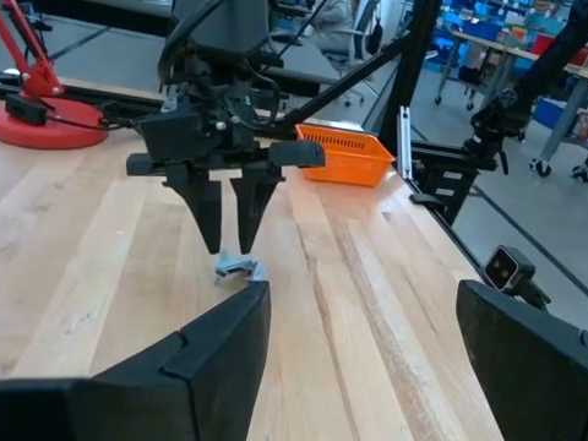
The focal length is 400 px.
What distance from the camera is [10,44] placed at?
0.561 meters

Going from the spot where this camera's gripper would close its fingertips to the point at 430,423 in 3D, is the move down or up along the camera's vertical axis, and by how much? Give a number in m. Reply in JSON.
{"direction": "down", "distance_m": 0.140}

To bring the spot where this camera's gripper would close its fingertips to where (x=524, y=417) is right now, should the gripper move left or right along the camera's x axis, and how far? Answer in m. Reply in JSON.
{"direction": "right", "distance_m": 0.026}

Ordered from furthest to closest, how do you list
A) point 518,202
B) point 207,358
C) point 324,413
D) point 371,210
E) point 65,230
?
point 518,202 → point 371,210 → point 65,230 → point 324,413 → point 207,358

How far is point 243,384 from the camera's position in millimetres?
83

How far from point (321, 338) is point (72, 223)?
293 millimetres

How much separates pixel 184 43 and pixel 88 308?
22.8cm

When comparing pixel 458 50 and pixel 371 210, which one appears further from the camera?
pixel 458 50

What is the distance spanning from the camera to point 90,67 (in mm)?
3098

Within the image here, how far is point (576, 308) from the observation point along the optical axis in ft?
6.235

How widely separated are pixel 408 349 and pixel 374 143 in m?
0.443

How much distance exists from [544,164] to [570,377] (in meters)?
4.280

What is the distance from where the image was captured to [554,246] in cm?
242.4

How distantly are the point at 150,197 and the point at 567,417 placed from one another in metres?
0.509

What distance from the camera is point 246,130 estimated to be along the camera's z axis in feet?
1.130

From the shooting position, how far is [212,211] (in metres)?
0.384

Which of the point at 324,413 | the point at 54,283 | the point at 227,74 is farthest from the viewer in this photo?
the point at 54,283

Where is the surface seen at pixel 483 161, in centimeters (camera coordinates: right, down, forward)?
(43.0, -13.5, 86.8)

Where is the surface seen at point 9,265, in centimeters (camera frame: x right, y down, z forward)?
(-25.4, 4.0, 37.2)

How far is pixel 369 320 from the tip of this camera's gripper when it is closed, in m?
0.300

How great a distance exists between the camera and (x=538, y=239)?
8.093 ft

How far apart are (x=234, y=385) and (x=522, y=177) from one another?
4.015m

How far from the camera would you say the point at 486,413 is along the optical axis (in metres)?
0.318

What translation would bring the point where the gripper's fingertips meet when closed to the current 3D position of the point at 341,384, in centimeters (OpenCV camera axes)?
(2.0, 11.4, 21.3)

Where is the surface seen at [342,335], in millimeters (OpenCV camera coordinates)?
(46, 108, 369)

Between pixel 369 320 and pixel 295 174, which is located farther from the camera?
pixel 295 174
